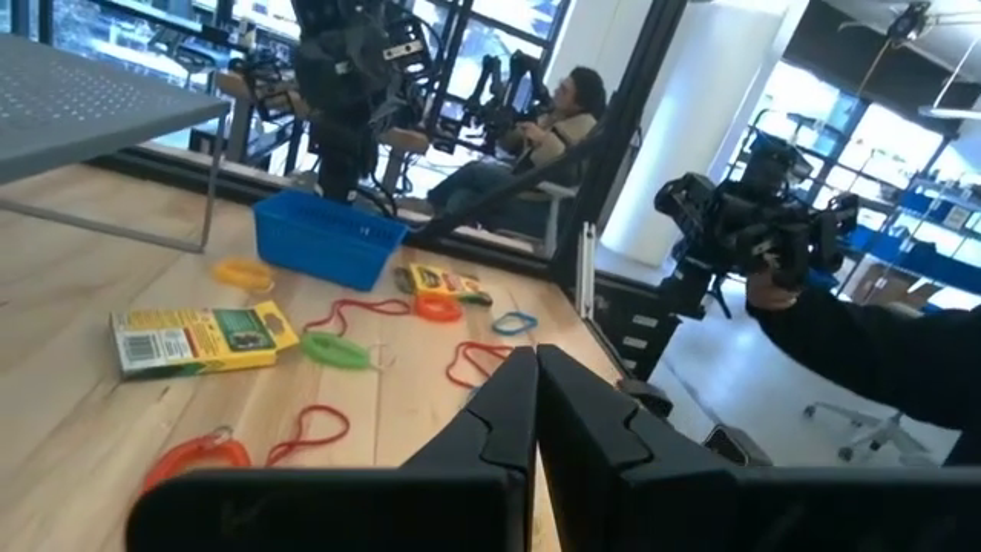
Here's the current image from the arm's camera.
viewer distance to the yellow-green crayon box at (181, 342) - 351 mm
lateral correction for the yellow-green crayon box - Left
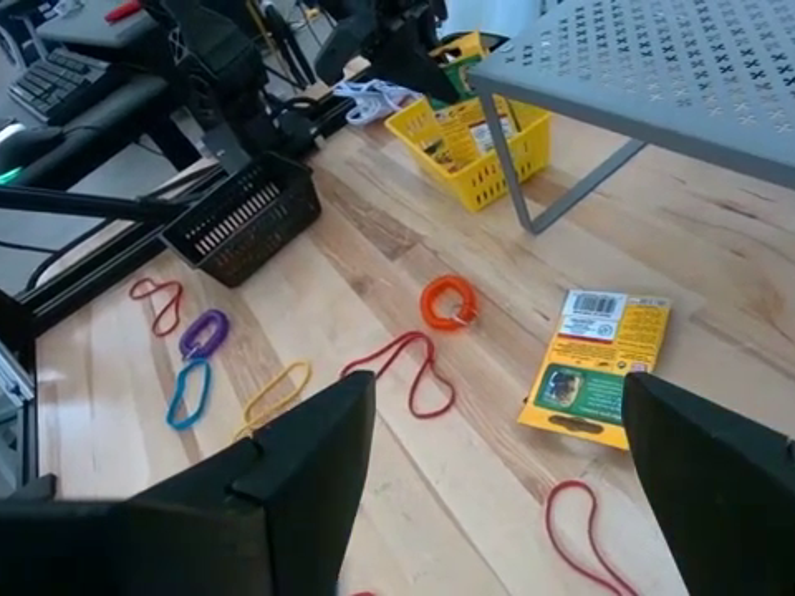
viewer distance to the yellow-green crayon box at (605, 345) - 353 mm
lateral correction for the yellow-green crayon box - Right
